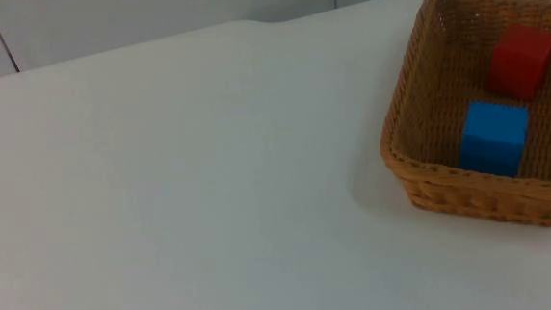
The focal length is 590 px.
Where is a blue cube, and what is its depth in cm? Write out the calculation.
Position in the image: (493, 139)
Opposite edges: (462, 134), (524, 143)
Apparent span = sqrt((524 - 462)^2 + (143 - 134)^2) = 63 px
Actual span: about 4.9 cm
Distance from the camera = focal length * actual span / apparent span = 590 * 4.9 / 63 = 45.9 cm
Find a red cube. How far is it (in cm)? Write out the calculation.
Position in the image: (522, 60)
Opposite edges: (493, 51), (546, 69)
Apparent span = sqrt((546 - 493)^2 + (69 - 51)^2) = 56 px
Actual span: about 5.2 cm
Distance from the camera = focal length * actual span / apparent span = 590 * 5.2 / 56 = 54.8 cm
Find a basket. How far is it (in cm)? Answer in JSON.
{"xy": [482, 198], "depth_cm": 47.8}
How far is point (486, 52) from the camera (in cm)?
65.0
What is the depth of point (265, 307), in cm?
46.3
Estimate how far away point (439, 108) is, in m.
0.593
